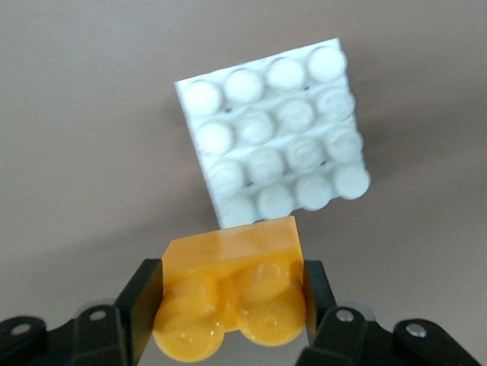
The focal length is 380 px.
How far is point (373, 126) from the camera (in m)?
0.32
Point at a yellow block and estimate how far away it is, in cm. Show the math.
Location: (232, 279)
Edge pixels: (162, 304), (302, 277)
Span in the image = √((302 - 162)² + (304 - 277)²) = 143 px
True span ≈ 5.4 cm
Distance = focal length · true span / span in the image = 380 · 5.4 / 143 = 14.3 cm
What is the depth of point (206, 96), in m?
0.28
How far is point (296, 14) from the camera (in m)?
0.29
